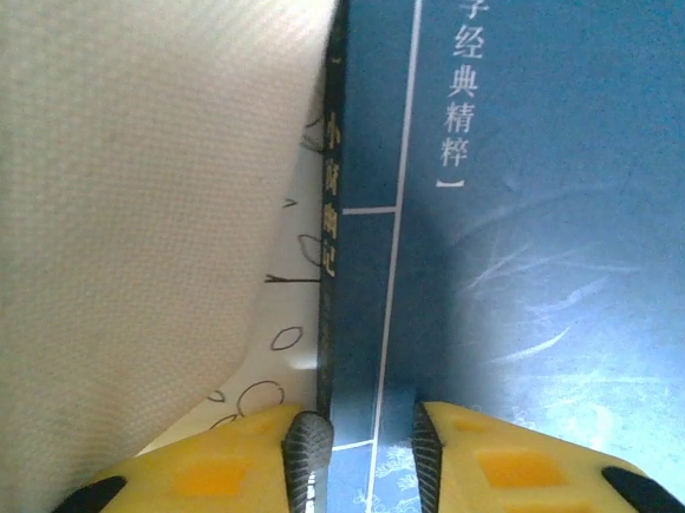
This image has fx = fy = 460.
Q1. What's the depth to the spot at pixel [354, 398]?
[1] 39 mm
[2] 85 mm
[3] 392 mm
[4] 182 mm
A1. 2

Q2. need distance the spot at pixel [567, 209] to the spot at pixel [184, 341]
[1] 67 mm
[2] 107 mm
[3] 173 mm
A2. 1

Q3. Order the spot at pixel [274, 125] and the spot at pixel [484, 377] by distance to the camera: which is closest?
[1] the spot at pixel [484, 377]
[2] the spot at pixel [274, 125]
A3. 2

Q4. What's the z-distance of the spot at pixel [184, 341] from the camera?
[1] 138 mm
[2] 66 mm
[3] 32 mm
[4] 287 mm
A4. 2

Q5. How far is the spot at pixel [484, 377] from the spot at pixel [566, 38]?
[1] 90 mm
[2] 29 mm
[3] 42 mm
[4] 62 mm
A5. 4

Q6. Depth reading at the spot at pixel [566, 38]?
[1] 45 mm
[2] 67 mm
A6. 2

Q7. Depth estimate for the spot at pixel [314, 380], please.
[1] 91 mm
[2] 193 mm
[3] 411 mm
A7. 1

